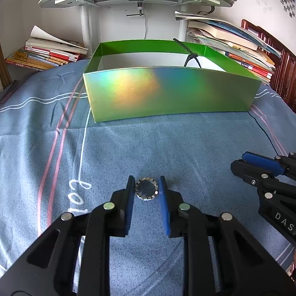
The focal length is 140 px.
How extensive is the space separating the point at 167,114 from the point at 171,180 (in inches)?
3.81

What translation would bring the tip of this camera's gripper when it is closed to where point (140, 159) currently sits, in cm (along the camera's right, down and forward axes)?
(-0.5, -2.0, 1.6)

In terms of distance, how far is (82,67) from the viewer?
0.30 m

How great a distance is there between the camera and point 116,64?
0.927ft

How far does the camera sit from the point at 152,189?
127 mm

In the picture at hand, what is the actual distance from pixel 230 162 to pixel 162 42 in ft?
0.96

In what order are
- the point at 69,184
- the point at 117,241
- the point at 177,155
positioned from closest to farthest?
the point at 117,241, the point at 69,184, the point at 177,155

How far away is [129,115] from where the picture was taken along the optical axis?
0.18 m

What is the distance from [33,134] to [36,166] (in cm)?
6.3

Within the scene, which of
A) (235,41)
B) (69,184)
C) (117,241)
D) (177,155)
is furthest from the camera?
(235,41)

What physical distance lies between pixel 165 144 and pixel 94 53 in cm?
18.0

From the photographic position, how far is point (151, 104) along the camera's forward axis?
17.0cm

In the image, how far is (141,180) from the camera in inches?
5.20

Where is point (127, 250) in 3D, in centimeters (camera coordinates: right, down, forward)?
(-1.6, 8.4, 9.1)

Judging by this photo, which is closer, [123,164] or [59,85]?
[123,164]

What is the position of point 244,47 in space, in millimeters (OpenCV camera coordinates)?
(280, -287, 250)

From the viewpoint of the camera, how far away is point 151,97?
162 millimetres

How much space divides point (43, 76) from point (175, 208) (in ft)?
1.53

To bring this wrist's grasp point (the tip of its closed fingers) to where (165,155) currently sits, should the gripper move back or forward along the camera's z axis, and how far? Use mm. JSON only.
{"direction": "forward", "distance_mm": 20}

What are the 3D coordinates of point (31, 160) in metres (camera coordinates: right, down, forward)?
(-0.148, 0.017, 0.133)

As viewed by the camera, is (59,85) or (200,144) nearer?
(200,144)

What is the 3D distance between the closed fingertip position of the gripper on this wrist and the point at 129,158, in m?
0.03

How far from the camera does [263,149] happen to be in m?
0.16

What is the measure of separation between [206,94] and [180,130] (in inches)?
2.53

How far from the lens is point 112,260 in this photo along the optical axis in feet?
0.28

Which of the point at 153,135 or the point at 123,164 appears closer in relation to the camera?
the point at 123,164

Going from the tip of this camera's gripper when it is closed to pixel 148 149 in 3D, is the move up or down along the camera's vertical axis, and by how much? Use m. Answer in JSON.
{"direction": "up", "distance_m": 0.030}
